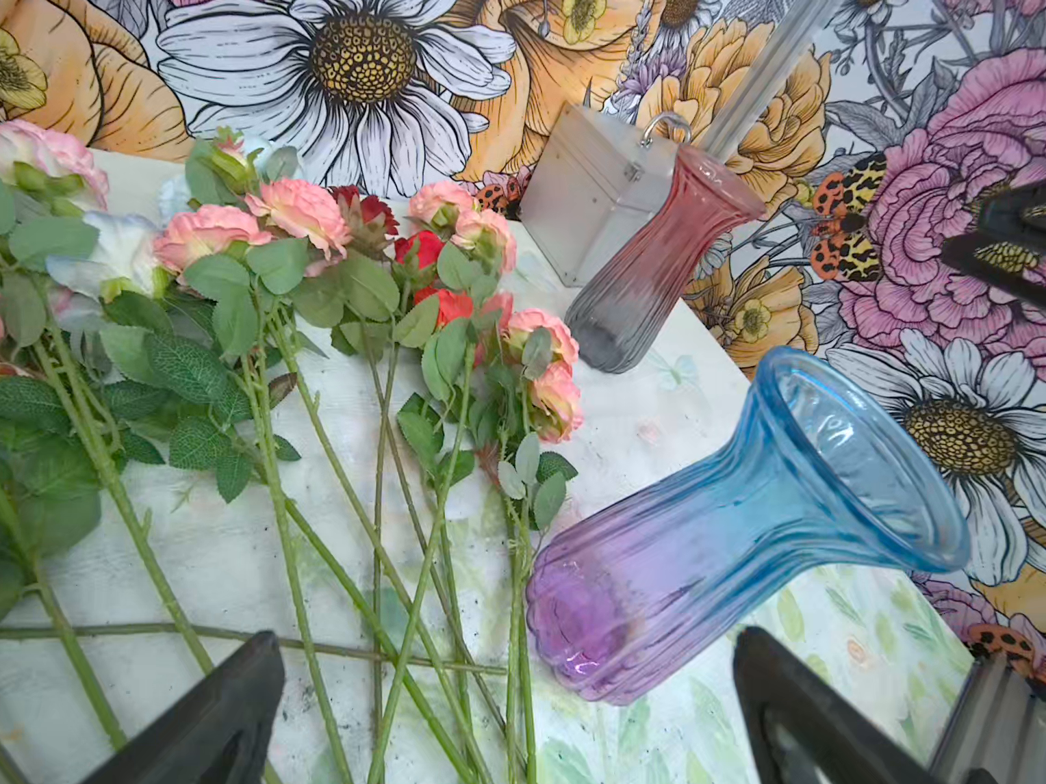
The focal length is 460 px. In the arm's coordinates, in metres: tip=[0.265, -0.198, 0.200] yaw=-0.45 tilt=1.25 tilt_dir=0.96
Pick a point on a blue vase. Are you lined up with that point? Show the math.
Blue vase: pixel (724, 525)
Going straight down, the gripper lands at: (345, 768)
Offset right in the picture ~ 0.123 m
Offset up in the picture ~ 0.073 m
Picture right, in the arm's axes = (cos(yaw), sin(yaw)) = (cos(-0.45), sin(-0.45)) = (0.900, -0.435)
Picture up, in the arm's axes = (-sin(yaw), cos(yaw)) = (0.435, 0.900)
Move = offset right * picture right + offset up * picture up = 0.123 * (0.900, -0.435) + 0.073 * (0.435, 0.900) = (0.142, 0.012) m
Goal = tip + move = (0.265, -0.198) + (0.142, 0.012) = (0.407, -0.186) m
Distance to move = sqrt(0.142**2 + 0.012**2) = 0.143 m
Lined up (within 0.02 m)? 0.143 >= 0.02, so no
